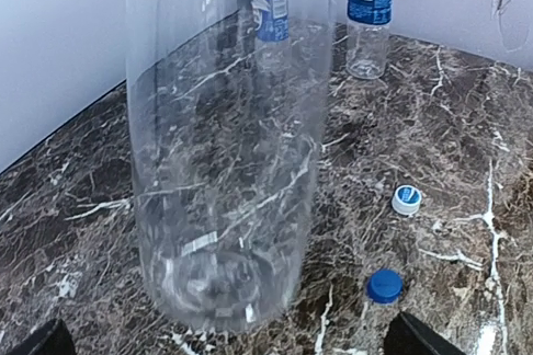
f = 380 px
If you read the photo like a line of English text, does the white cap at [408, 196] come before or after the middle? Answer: after
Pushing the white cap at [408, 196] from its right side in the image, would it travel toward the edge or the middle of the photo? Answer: the middle
